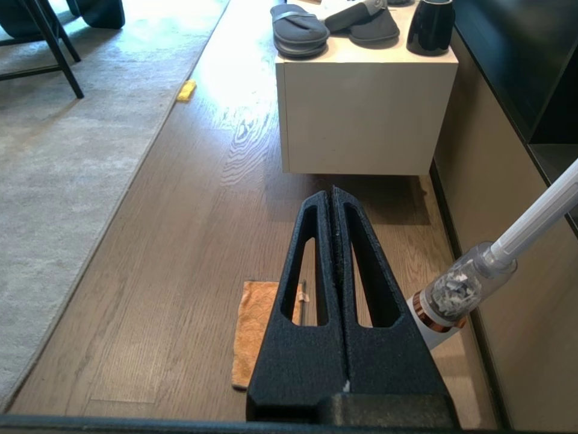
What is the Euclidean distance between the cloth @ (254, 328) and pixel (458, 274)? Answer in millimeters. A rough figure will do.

The distance of the cloth @ (254, 328) from pixel (458, 274) is about 443 mm.

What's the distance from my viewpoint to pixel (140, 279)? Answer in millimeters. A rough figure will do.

Pixel (140, 279) lies at roughly 922 mm from the camera.

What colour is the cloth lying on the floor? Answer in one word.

Orange

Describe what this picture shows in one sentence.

A black gripper points down at a wooden floor where a cloth lies, with a rug on the left, a cabinet with slippers on top ahead, and a vacuum-like device on the right.

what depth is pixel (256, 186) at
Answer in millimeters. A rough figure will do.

The distance from the camera to pixel (256, 186) is 1141 mm.

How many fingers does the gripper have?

Two fingers

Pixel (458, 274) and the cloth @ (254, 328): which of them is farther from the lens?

Between pixel (458, 274) and the cloth @ (254, 328), the one lying at greater depth is the cloth @ (254, 328).

